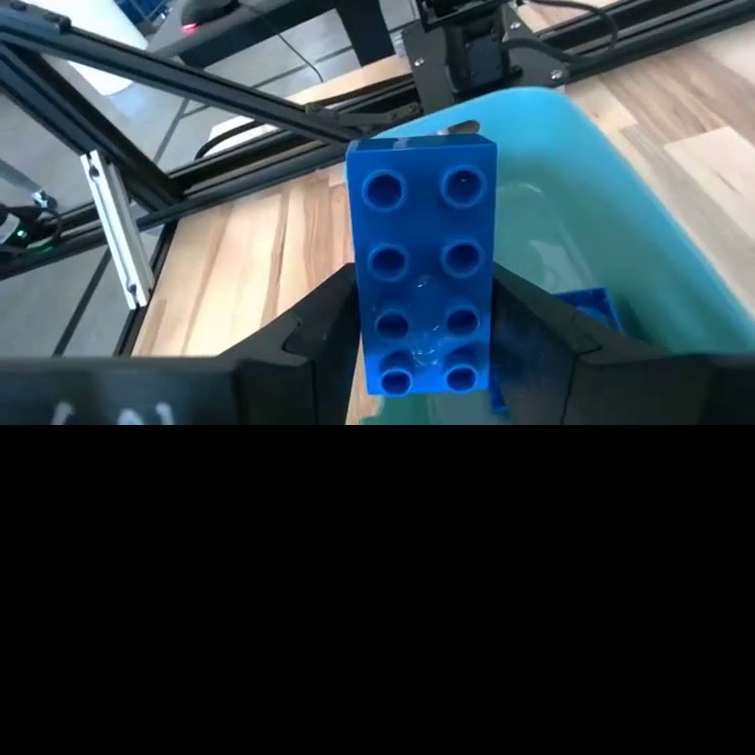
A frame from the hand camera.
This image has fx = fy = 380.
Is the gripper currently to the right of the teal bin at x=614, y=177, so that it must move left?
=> no
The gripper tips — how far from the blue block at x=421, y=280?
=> ~21 mm
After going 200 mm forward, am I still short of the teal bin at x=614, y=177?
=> no
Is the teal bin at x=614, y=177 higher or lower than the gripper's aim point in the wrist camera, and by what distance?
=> 8 mm up
